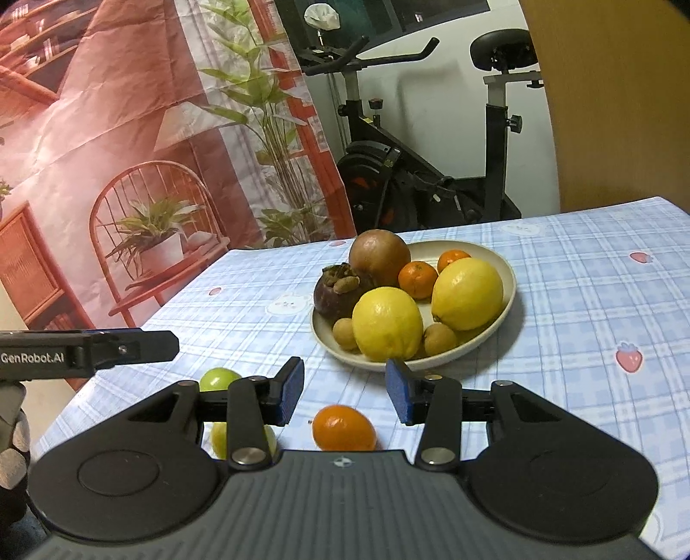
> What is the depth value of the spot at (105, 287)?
Maybe 74.1 centimeters.
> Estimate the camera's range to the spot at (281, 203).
Approximately 106.2 centimeters.
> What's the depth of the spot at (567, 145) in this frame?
Maybe 39.7 centimeters.
